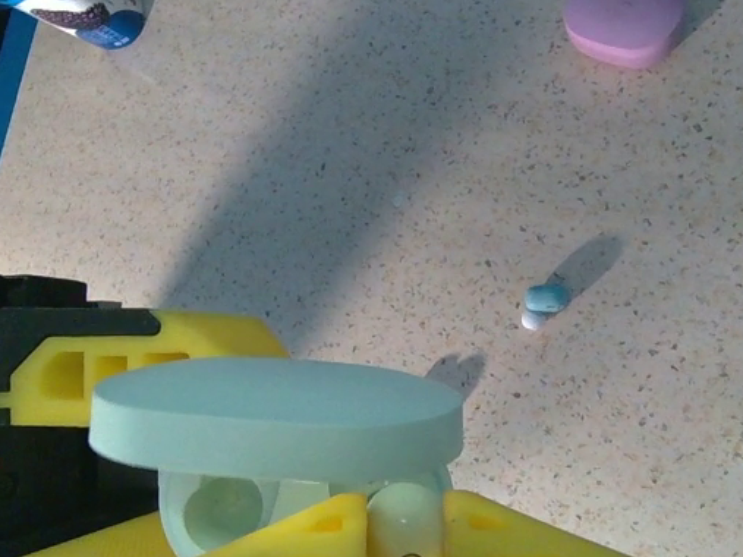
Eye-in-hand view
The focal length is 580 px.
(1) Determine if the end effector, advanced 400 millimeters along its pointing direction, would still be short of the purple oval case seen at <625, 12>.
Solution: no
(2) displacement to the lid seen at <241, 418>, fingertip origin, gripper axes
Solution: left 22 millimeters / up 26 millimeters / back 6 millimeters
(3) Which way should you move, and how far in each direction, so you point directly at the purple oval case seen at <625, 12>?
Solution: right 110 millimeters / up 80 millimeters
